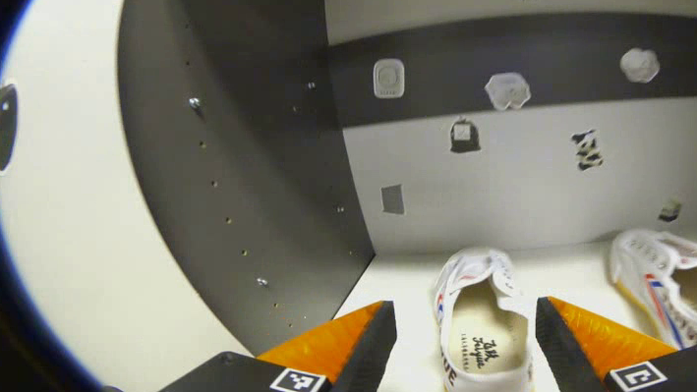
Work out how far the point at (330, 297) is from the camera's viewpoint. Give it in centimetres.
33.5
I'd like to know which is nearer the camera: the point at (591, 189) or the point at (435, 207).
point at (591, 189)
Is the point at (415, 230) further away from the camera than the point at (286, 265)?
Yes
At what distance from the camera does the point at (372, 366) appear? Give it in centimetres.
11.0
